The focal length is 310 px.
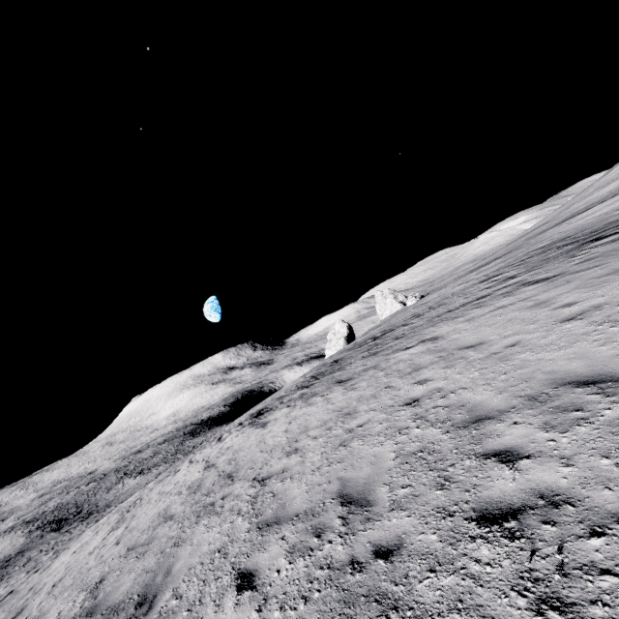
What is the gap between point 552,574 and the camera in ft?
8.55

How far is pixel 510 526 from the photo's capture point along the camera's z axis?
126 inches

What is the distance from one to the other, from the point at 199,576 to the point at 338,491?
2718mm

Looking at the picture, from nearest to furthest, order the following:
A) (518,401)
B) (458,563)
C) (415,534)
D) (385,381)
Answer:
1. (458,563)
2. (415,534)
3. (518,401)
4. (385,381)

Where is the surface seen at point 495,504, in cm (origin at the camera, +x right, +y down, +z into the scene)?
(214, 224, 355)

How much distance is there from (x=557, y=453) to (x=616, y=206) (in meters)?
25.3

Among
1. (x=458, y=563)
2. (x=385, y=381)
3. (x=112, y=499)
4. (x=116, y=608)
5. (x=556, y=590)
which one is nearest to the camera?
(x=556, y=590)

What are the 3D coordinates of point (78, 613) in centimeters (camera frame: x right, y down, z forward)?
(-465, 613, 624)

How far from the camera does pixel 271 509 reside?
6.19 metres

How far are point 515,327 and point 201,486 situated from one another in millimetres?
10799

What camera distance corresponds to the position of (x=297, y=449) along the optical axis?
8.66 metres

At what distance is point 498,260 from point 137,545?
30.9 m

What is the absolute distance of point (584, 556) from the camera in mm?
2605

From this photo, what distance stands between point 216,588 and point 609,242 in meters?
16.3

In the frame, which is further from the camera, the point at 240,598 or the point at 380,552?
the point at 240,598

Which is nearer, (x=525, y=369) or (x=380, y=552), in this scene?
(x=380, y=552)

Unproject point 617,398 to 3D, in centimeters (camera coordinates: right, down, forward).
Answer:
(409, 119, 411)

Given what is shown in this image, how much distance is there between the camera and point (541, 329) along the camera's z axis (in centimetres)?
745

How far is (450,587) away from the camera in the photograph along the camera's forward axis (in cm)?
294

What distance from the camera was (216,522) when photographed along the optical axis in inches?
274

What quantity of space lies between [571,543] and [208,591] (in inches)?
194

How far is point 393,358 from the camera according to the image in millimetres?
12469
